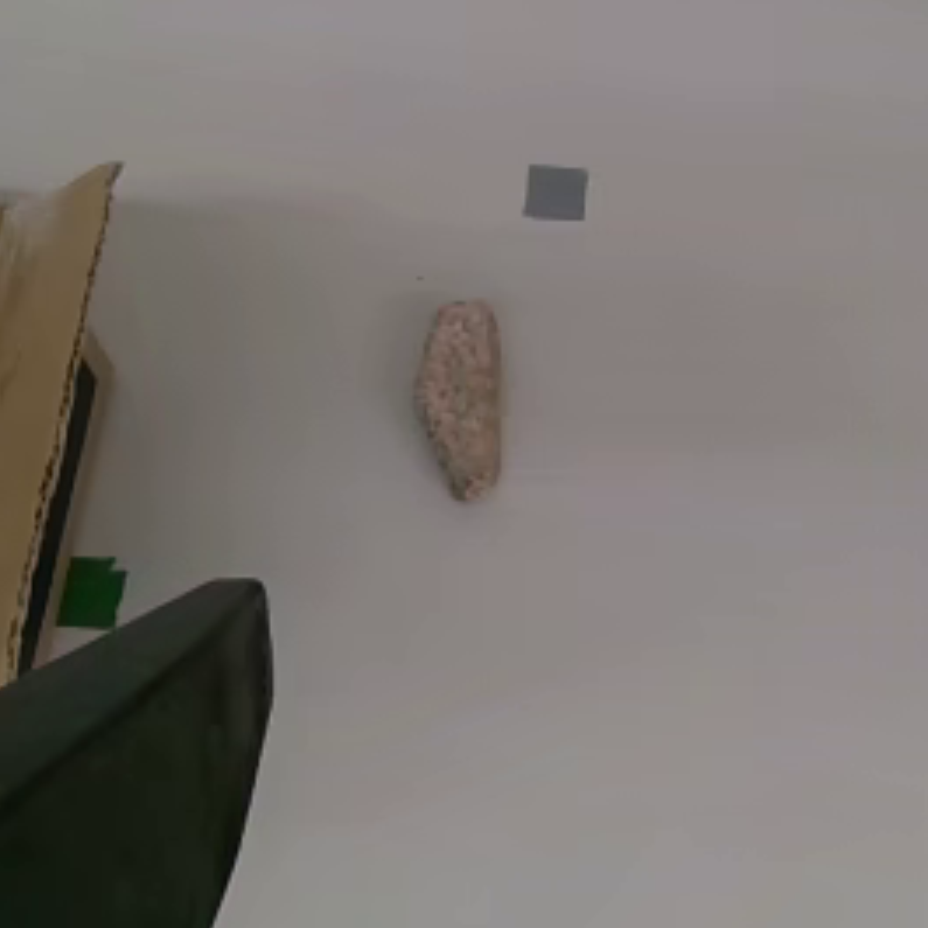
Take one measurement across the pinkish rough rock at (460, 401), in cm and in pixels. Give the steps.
Physical span ≈ 7.0 cm
Edge pixels: (460, 302), (460, 499)
Apparent span = 499 − 302 = 197 px
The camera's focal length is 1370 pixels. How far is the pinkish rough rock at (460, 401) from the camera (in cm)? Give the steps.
Distance = focal length × physical span ÷ apparent span = 1370 × 7.0 ÷ 197 = 48.7 cm
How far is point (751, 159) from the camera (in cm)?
57.2
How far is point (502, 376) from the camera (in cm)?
52.0
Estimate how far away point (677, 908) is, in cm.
44.4
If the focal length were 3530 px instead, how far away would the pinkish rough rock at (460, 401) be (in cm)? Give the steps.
Distance = focal length × physical span ÷ apparent span = 3530 × 7.0 ÷ 197 = 125.4 cm
